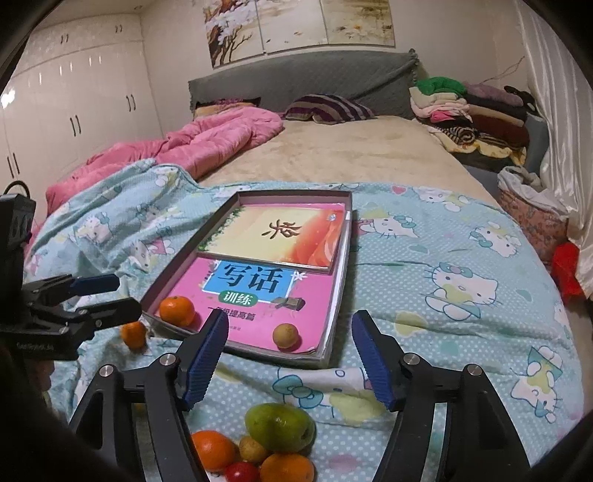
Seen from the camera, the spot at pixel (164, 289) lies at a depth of 27 cm.
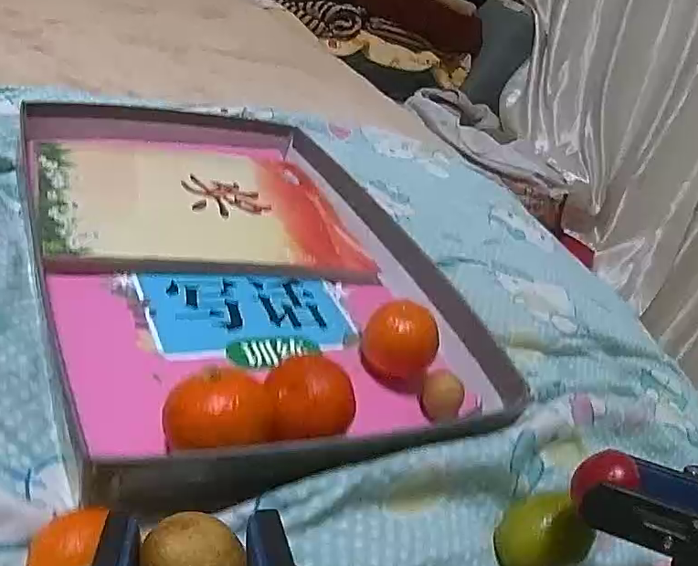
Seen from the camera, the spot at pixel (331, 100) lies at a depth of 72 cm.
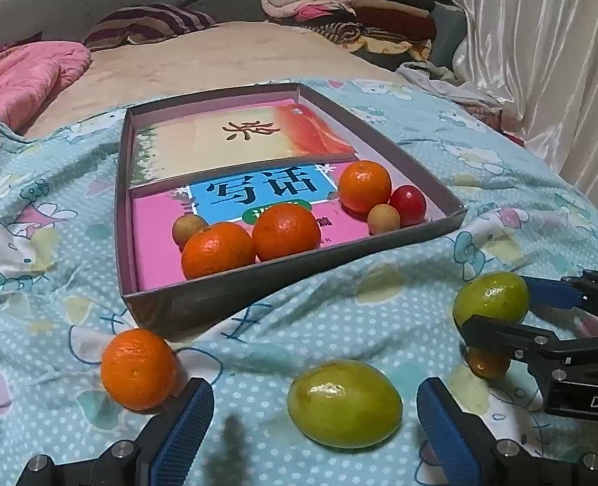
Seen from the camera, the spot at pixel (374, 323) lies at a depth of 17 cm.
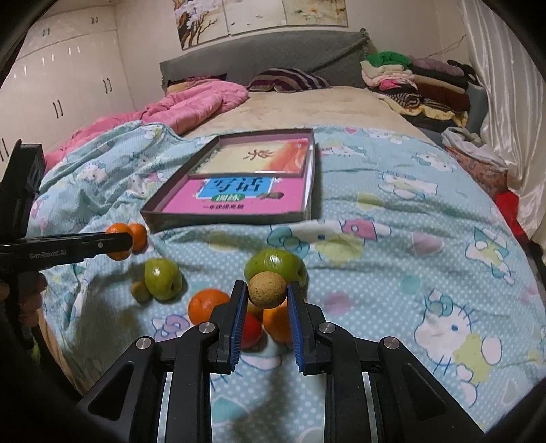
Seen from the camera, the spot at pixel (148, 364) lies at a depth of 5 cm.
